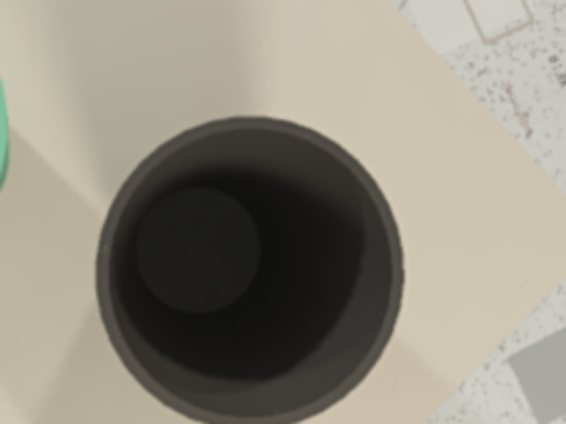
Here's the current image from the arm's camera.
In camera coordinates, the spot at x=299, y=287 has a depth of 264 mm.
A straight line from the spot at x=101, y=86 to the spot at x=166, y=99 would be 24 mm long.
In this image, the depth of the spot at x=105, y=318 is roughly 191 mm.
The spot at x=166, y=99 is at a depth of 307 mm.
